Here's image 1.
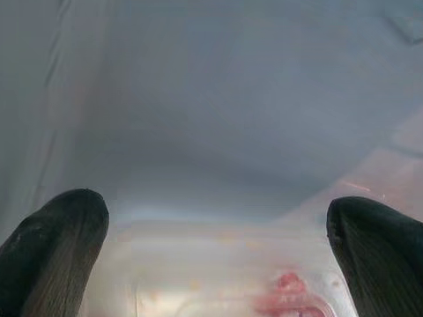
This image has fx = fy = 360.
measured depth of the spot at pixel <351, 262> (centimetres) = 9
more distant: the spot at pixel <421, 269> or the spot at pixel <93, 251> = spot at pixel <93, 251>
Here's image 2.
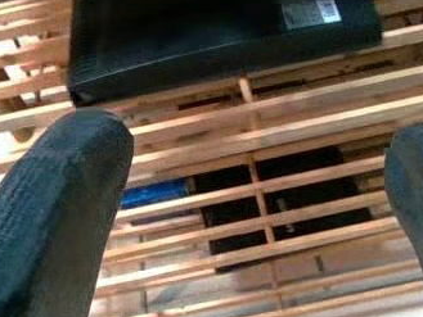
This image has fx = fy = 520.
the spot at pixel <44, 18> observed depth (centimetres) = 55
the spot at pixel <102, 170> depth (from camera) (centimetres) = 9
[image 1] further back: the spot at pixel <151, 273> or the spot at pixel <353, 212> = spot at pixel <151, 273>
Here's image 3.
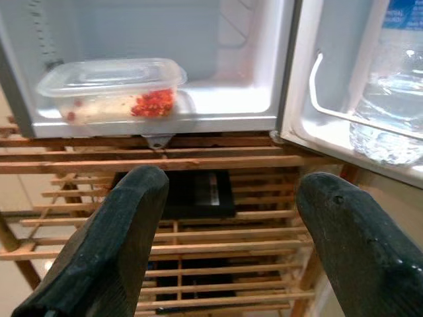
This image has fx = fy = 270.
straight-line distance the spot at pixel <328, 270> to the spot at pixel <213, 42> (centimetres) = 54
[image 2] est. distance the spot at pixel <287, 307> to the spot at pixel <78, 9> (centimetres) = 53
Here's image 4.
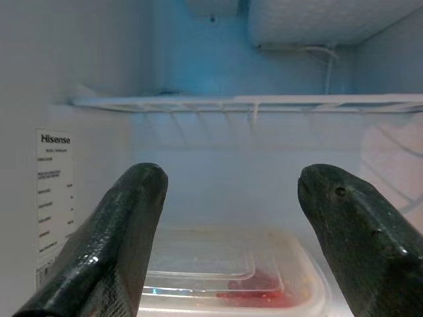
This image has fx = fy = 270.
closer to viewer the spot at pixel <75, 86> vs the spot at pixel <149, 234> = spot at pixel <149, 234>
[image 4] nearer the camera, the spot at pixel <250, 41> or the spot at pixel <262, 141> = spot at pixel <262, 141>
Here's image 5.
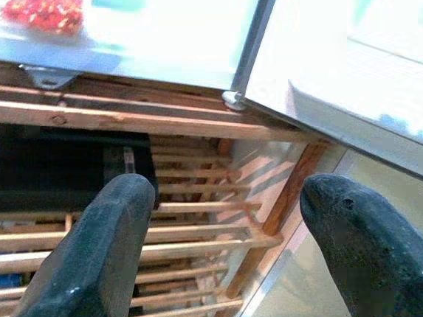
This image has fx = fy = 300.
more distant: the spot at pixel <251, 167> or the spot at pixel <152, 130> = spot at pixel <251, 167>
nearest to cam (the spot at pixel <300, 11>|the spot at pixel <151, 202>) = spot at pixel <151, 202>
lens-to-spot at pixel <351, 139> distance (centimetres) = 26
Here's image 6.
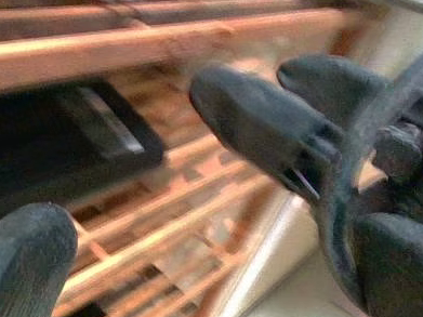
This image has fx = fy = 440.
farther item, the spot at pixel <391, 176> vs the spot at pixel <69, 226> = spot at pixel <391, 176>
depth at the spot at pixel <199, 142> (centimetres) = 44
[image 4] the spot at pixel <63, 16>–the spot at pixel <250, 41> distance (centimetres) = 29
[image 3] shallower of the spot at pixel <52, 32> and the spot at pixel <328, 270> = spot at pixel <328, 270>
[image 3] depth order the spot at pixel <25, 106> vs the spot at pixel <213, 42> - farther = spot at pixel <213, 42>
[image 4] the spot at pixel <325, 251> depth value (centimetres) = 8
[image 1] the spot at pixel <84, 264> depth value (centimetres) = 8
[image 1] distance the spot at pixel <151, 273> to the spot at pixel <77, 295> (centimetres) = 18
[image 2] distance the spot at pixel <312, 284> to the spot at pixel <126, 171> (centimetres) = 72
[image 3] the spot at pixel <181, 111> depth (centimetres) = 42
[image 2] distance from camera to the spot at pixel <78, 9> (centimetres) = 48
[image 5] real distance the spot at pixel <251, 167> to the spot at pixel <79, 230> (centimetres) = 48
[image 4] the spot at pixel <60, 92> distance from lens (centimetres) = 21
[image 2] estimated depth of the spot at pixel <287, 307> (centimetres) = 79
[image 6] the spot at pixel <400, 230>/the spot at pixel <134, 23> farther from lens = spot at pixel <134, 23>
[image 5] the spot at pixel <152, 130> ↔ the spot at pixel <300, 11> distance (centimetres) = 16
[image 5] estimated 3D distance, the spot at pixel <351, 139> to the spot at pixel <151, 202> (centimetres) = 22
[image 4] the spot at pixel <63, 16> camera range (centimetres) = 21
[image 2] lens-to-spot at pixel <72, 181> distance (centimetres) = 7
